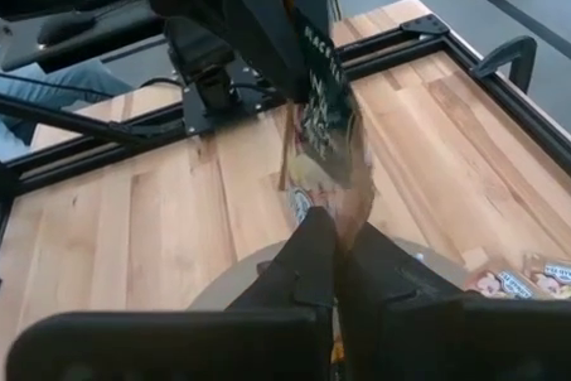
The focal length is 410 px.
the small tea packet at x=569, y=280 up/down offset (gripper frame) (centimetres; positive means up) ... -18.5
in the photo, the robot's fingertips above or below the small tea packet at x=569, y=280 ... above
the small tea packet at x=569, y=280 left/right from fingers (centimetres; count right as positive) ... 24.8
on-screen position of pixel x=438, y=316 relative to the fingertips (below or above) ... below
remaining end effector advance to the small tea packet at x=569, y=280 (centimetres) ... 21.6
